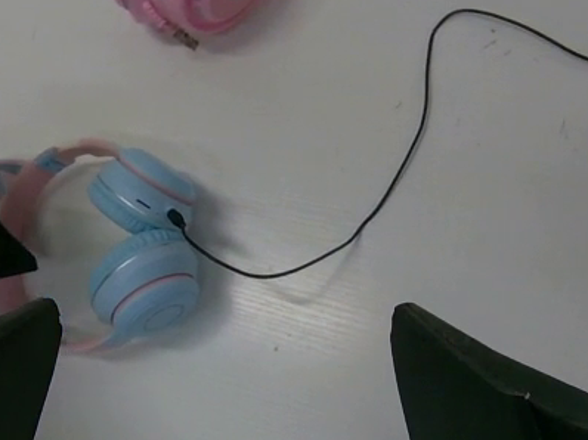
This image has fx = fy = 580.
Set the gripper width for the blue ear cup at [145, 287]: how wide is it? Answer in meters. About 0.082 m.
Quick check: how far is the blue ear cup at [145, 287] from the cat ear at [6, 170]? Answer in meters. I'd say 0.218 m.
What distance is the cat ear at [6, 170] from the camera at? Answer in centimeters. Somewhere near 53.0 cm.
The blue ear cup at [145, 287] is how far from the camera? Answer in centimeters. Estimated at 40.4 cm.
